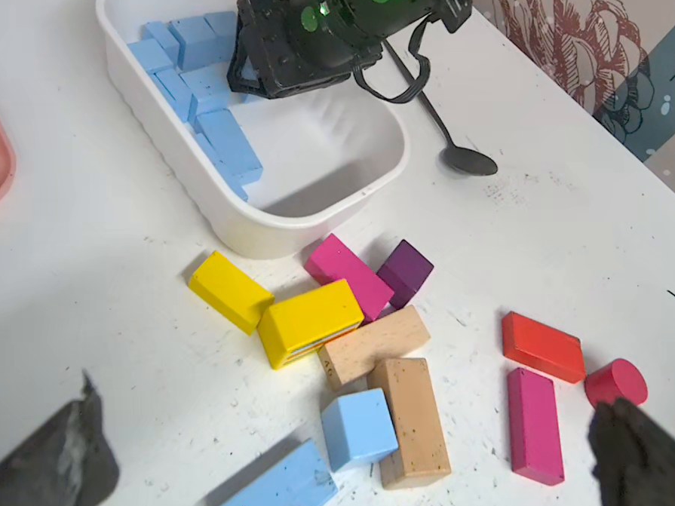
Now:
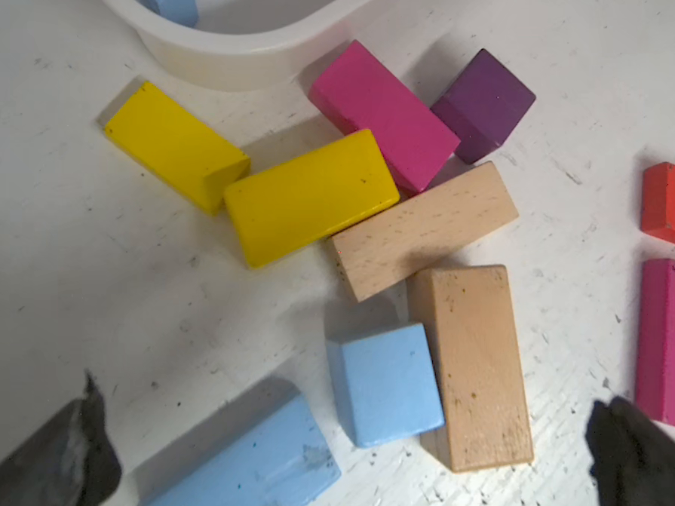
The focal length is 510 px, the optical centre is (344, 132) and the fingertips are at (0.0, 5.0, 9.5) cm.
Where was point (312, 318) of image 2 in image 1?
[311, 401]
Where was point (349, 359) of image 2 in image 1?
[341, 405]
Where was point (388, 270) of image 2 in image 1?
[358, 365]
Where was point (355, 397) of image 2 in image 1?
[345, 428]
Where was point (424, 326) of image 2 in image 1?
[382, 389]
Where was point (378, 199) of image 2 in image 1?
[351, 318]
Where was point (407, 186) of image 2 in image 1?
[366, 315]
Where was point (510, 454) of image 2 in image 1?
[438, 467]
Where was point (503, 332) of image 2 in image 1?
[428, 396]
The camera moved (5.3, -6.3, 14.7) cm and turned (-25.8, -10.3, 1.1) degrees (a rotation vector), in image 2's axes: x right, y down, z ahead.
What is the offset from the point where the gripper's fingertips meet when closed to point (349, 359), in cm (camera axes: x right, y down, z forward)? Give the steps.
Match in image 1: (341, 405)
Lens distortion: small
With the camera's turn undone = (341, 405) rotated by (25.8, 10.3, -1.1) degrees = (433, 154)
Parallax in y = 154 - 359 = -205 px
Pixels from centre = 154 - 132 = 22 px
Depth = (focal length × move down - pixels from centre × move ahead) / parallax = (510 × (-6.3) - 22 × 14.7) / (-205) = (-3213 - 323.4) / (-205) = -3536.4 / (-205) = 17.3 cm
Right of the camera ≈ 0.2 cm
Down from the camera ≈ 7.2 cm
From the fingertips = (right, down, depth) - fingertips = (0.2, 7.2, 17.3) - (0.0, 5.0, 9.5) = (0.2, 2.2, 7.8) cm
Between the fingers? no
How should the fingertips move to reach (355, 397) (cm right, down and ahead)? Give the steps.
Match in image 1: (345, 428)
Lens distortion: small
With the camera's turn undone = (345, 428) rotated by (25.8, 10.3, -1.1) degrees = (436, 172)
Parallax in y = 172 - 397 = -225 px
Pixels from centre = 172 - 132 = 40 px
Depth = (focal length × move down - pixels from centre × move ahead) / parallax = (510 × (-6.3) - 40 × 14.7) / (-225) = (-3213 - 588) / (-225) = -3801 / (-225) = 16.9 cm
Right of the camera ≈ 0.4 cm
Down from the camera ≈ 8.2 cm
From the fingertips = (right, down, depth) - fingertips = (0.4, 8.2, 16.9) - (0.0, 5.0, 9.5) = (0.4, 3.2, 7.4) cm
Between the fingers? no
